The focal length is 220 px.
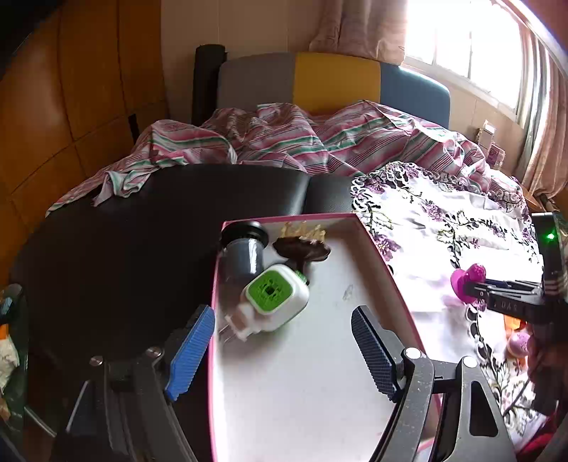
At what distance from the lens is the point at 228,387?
16.4cm

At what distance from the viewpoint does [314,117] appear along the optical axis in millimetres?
737

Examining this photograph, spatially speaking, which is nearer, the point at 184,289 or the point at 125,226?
the point at 184,289

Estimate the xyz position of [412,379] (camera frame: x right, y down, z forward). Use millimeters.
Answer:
(45, 45, 55)

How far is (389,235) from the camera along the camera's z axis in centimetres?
31.5

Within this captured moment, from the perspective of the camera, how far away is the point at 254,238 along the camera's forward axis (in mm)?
239

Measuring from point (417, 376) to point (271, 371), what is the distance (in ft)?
0.491

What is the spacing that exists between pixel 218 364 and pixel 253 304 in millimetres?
66

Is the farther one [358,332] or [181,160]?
[181,160]

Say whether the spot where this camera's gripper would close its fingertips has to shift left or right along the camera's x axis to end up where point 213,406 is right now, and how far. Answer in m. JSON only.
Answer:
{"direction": "left", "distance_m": 0.054}

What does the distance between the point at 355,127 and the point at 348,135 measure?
53mm

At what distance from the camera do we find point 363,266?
263mm

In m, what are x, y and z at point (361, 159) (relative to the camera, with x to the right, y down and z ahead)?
(0.237, -0.268, 0.588)

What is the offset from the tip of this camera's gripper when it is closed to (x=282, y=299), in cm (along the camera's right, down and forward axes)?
(0.1, 0.8, 5.2)

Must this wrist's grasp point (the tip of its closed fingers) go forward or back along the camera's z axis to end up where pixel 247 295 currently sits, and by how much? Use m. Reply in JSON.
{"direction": "forward", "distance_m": 0.061}

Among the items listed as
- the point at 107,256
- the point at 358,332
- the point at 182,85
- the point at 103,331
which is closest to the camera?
the point at 358,332

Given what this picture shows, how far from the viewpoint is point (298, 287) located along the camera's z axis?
0.189 meters

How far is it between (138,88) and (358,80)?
3.716ft

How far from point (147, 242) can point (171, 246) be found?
51 mm

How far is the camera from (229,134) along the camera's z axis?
2.204 feet

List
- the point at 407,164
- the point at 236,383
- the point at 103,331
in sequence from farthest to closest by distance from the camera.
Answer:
the point at 407,164 > the point at 103,331 > the point at 236,383

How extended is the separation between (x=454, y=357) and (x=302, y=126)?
0.683 m

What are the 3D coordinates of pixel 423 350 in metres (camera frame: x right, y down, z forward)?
(0.128, 0.092, 0.152)

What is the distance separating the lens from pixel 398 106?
0.690 m

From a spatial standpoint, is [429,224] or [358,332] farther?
[429,224]

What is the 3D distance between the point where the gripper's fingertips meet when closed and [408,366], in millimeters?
83

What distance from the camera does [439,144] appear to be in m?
0.451
